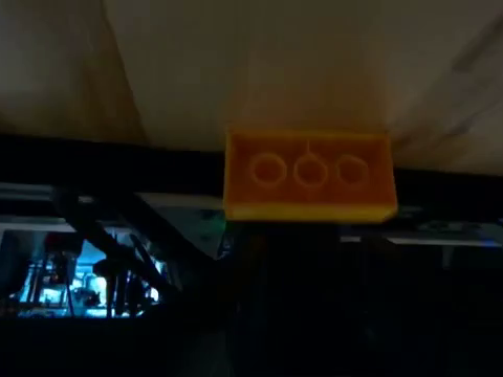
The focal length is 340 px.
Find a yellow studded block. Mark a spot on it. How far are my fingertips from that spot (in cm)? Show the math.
Where the fingertips would meet: at (318, 250), depth: about 11.0 cm
Yellow studded block: at (308, 175), depth: about 12.4 cm
Forward = object depth - fingertip depth = 12.4 - 11.0 = 1.4 cm
Right of the fingertips: about -0.2 cm
Down from the fingertips: about -2.5 cm
Straight-line distance = sqrt(forward^2 + right^2 + down^2) = sqrt(1.4^2 + (-0.2)^2 + (-2.5)^2) = 2.9 cm
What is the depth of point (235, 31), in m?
0.085
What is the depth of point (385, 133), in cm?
13.6
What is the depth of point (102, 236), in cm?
14.7
